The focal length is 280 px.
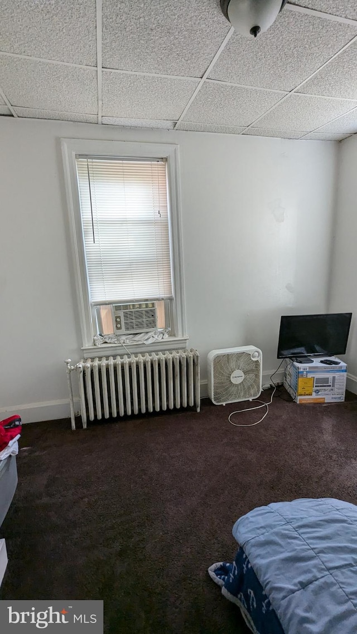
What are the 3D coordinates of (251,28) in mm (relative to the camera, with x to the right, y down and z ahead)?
(317, -1258, 1198)

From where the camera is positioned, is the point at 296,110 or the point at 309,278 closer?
the point at 296,110

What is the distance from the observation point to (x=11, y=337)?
7.98 ft

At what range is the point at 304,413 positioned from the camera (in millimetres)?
2648

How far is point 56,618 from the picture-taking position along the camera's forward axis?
109 cm

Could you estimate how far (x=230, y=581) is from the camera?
1.13 metres

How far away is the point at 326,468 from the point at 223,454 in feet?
2.33

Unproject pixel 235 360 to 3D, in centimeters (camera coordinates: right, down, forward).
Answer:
(57, 43, 272)

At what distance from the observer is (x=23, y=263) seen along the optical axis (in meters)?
2.36

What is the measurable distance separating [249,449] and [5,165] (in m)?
2.96

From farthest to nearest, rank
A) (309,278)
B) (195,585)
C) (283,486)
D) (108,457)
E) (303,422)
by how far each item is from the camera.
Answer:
1. (309,278)
2. (303,422)
3. (108,457)
4. (283,486)
5. (195,585)

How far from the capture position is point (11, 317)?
7.89 ft

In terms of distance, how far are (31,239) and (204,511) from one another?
2.40 m

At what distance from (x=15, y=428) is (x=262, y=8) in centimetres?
245

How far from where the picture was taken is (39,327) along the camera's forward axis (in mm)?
2475

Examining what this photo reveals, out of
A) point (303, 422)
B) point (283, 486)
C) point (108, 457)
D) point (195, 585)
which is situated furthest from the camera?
point (303, 422)

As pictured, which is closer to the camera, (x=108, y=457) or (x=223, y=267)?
(x=108, y=457)

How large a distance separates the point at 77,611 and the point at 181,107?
2951 mm

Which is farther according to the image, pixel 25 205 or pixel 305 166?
pixel 305 166

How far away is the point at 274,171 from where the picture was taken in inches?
109

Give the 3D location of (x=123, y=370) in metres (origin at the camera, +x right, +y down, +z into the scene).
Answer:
(-0.50, 0.49, 2.53)

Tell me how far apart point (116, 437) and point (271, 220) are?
2.57 m

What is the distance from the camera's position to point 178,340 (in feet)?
9.06
